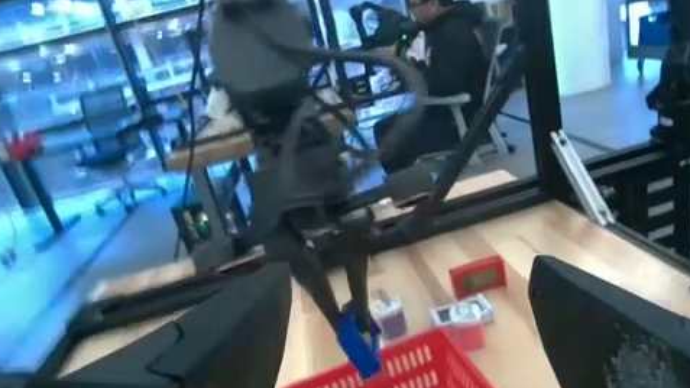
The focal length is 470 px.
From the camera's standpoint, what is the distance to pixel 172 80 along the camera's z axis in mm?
4253

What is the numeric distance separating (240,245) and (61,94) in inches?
181.52

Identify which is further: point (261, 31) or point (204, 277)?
point (204, 277)

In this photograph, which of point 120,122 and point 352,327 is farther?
point 120,122

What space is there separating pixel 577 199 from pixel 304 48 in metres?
0.540

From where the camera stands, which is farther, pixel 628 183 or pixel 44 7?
pixel 44 7

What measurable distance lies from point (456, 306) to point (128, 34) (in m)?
4.414

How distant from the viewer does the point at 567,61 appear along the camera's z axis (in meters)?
3.789

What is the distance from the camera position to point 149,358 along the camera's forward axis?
6.3cm

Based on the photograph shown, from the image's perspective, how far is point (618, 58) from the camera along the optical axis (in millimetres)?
3955

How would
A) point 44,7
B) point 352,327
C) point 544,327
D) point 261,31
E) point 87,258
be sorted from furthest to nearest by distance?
point 44,7
point 87,258
point 352,327
point 261,31
point 544,327

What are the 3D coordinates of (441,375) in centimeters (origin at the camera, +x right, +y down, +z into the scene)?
(8.6, 16.1, 40.9)

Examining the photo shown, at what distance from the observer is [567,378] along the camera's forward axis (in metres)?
0.087

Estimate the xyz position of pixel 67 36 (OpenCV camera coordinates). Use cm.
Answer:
(-234.6, -133.1, 409.1)

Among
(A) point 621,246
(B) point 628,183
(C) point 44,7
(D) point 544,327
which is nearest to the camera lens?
(D) point 544,327

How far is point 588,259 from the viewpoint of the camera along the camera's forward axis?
1.781ft

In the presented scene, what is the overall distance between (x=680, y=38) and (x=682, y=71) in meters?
0.048

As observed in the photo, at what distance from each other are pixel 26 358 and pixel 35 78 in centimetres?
270.7

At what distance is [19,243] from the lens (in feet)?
14.109

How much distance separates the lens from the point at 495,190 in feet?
2.507

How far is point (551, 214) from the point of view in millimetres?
672

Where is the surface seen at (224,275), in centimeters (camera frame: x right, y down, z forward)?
(-18.3, 12.6, 73.3)

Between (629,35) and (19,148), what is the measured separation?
544.0 centimetres
